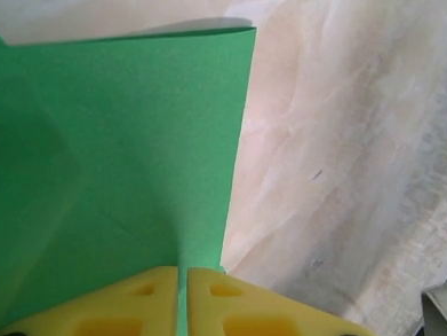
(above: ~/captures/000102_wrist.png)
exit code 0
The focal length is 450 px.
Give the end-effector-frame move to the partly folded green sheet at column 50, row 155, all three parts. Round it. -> Go 2 centimetres left, 4 centimetres up and 2 centimetres back.
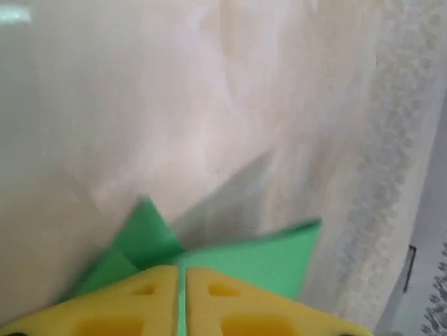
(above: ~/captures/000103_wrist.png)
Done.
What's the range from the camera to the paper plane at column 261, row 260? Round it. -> Depth: 14 centimetres.
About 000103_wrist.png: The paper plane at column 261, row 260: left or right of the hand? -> From what I can see, right.
